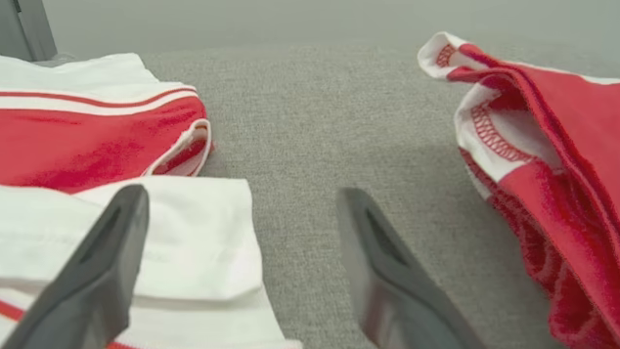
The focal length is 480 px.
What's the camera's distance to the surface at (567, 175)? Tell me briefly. The surface at (567, 175) lies at roughly 16.1 cm from the camera.
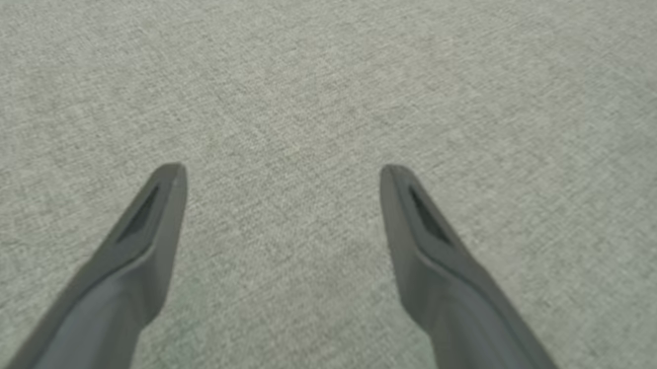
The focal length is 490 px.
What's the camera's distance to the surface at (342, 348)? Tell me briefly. The surface at (342, 348) lies at roughly 11.0 cm from the camera.
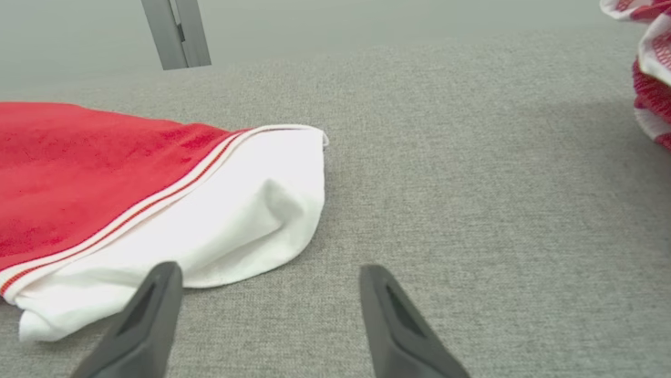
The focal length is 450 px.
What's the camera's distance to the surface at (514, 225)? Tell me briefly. The surface at (514, 225) lies at roughly 20.1 cm from the camera.
